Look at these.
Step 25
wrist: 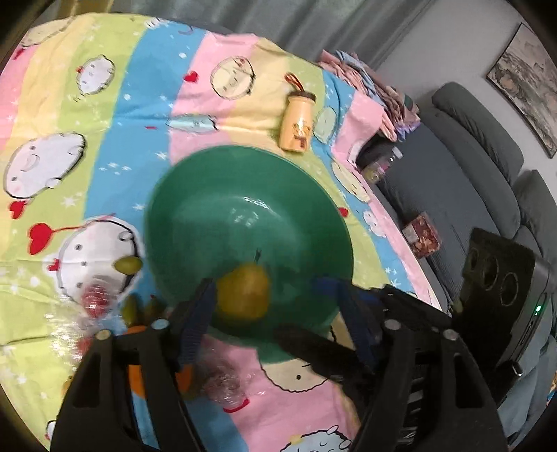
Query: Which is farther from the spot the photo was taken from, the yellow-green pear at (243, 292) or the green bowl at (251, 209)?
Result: green bowl
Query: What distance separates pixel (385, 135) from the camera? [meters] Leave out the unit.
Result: 0.576
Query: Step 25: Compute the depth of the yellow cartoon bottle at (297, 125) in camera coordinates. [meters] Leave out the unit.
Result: 0.413
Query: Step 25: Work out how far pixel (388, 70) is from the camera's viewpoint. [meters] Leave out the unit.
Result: 0.935
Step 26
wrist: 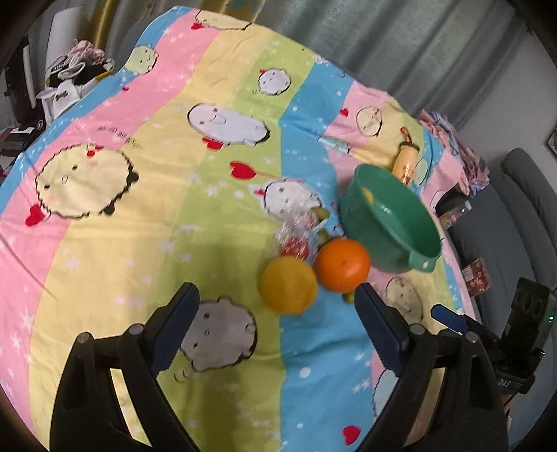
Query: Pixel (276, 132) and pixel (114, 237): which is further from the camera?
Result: pixel (276, 132)
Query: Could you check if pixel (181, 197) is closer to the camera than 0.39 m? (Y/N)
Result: Y
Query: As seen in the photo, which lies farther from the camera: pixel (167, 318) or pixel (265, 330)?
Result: pixel (265, 330)
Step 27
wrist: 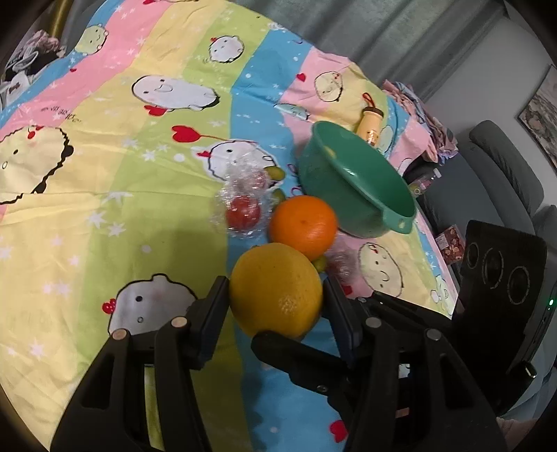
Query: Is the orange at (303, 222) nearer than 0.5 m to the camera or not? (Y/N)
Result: Y
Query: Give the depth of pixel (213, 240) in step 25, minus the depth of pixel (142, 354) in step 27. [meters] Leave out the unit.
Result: 0.180
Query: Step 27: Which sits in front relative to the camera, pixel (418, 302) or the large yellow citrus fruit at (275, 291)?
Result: large yellow citrus fruit at (275, 291)
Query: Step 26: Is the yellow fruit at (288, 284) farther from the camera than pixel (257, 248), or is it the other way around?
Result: pixel (257, 248)
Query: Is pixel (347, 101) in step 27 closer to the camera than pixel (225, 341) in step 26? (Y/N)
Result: N
